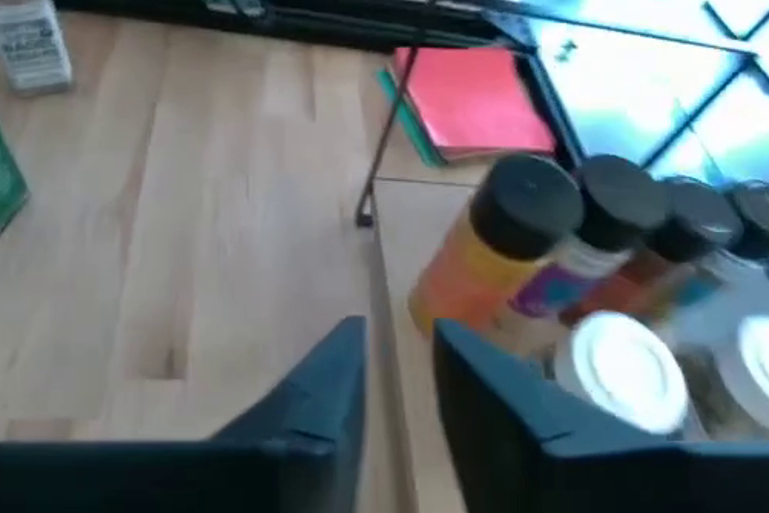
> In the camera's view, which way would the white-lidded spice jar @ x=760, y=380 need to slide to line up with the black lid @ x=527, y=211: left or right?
left
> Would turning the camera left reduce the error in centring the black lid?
no
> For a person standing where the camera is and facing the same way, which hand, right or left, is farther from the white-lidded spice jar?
left
